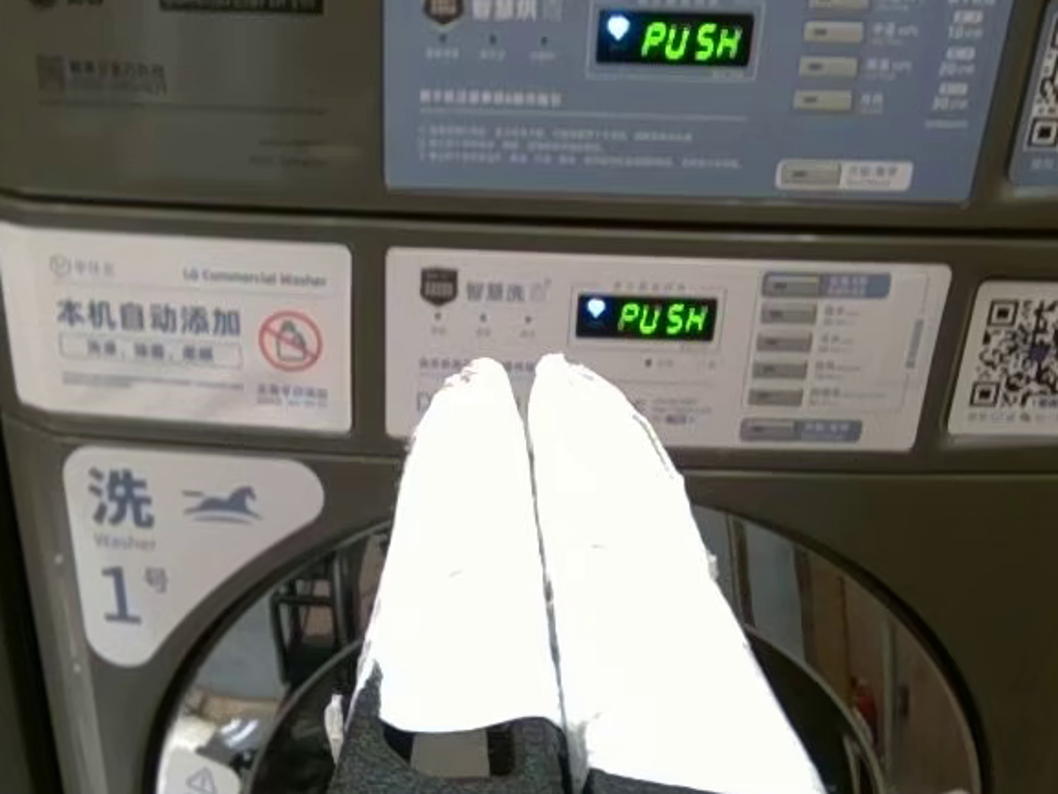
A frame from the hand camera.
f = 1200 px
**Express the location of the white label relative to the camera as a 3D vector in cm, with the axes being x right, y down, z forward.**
[-12.8, -6.4, 62.6]

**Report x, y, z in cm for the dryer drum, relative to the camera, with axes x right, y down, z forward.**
[26.5, 14.1, 72.0]

